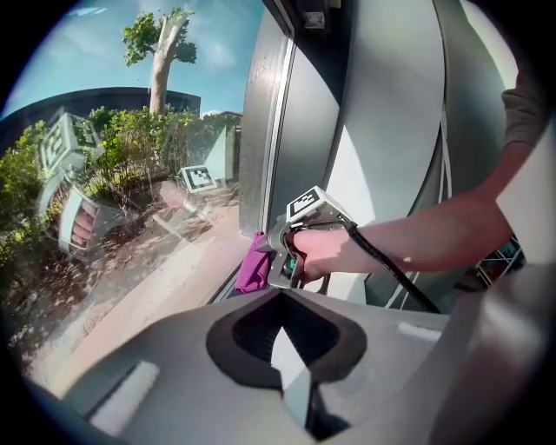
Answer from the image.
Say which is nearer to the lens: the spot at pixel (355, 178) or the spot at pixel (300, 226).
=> Should be the spot at pixel (300, 226).
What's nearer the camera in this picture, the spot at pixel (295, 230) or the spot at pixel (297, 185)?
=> The spot at pixel (295, 230) is closer.
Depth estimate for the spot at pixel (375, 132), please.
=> Somewhere near 8.4 inches.
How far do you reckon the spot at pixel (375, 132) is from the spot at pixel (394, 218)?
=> About 8.6 inches, straight-line.
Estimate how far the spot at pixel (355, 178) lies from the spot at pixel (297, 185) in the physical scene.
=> The distance is about 5.7 inches.
